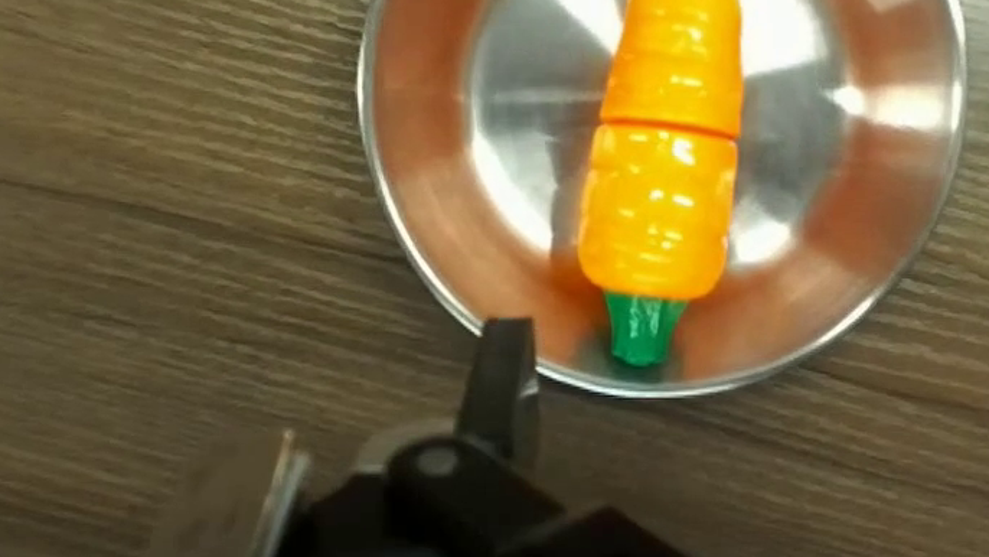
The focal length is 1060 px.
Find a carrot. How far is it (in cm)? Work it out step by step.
Location: (666, 152)
Opposite edges: (600, 111), (739, 129)
Size in the image = √((739 - 600)² + (129 - 111)²) = 140 px
Actual size ≈ 3.2 cm
Depth = focal length · actual size / size in the image = 1060 · 3.2 / 140 = 24.2 cm
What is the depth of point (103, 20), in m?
0.258
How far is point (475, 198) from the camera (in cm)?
26.0
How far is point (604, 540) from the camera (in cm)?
9.6
